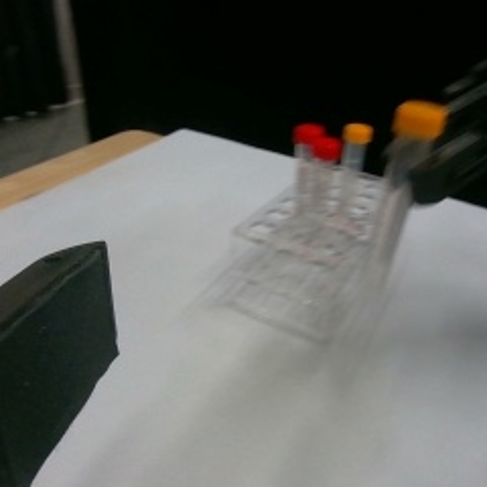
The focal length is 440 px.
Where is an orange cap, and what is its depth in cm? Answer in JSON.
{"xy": [419, 116], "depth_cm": 19.8}
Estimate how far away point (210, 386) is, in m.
0.29
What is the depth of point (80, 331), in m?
0.08
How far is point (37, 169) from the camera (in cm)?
56.0
